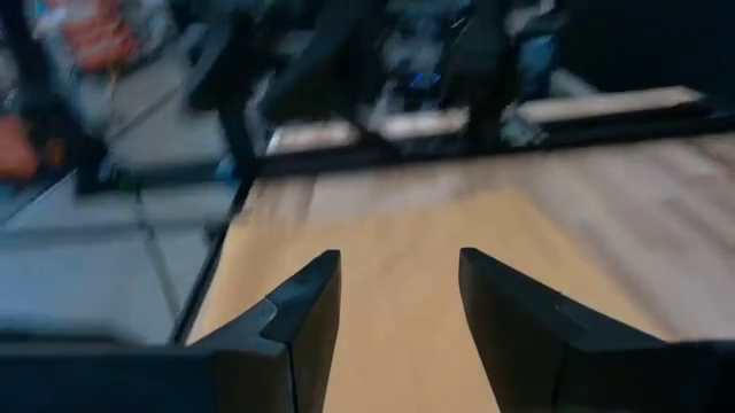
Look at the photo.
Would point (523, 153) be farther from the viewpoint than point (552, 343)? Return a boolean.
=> True
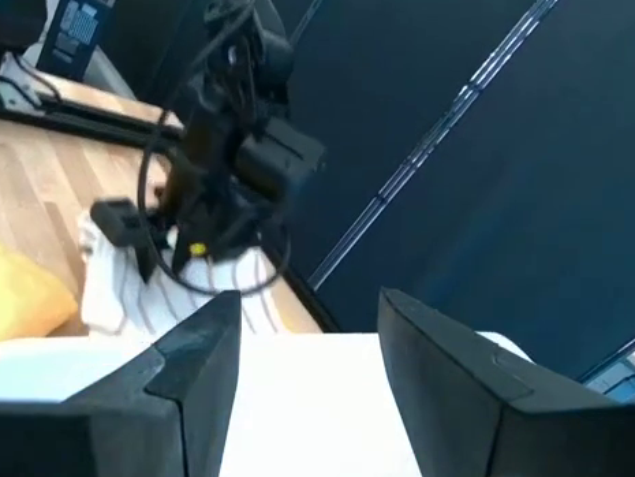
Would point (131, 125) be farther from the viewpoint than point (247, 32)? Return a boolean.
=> True
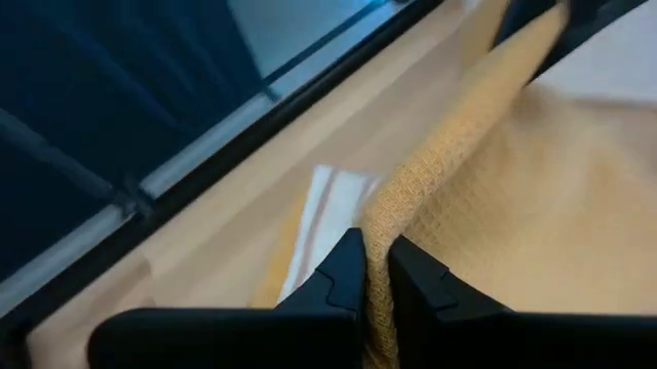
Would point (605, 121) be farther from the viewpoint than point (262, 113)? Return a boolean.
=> False
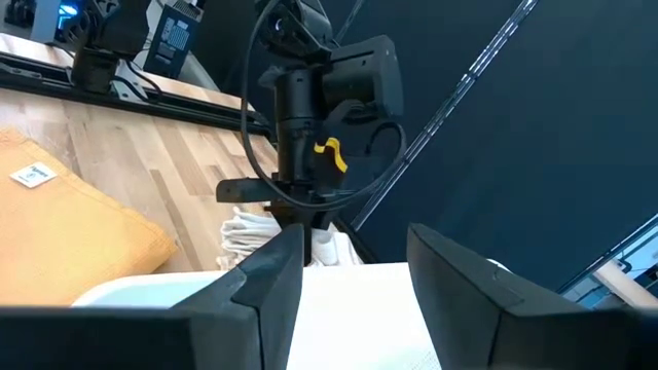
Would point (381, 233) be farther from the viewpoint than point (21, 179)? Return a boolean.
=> True
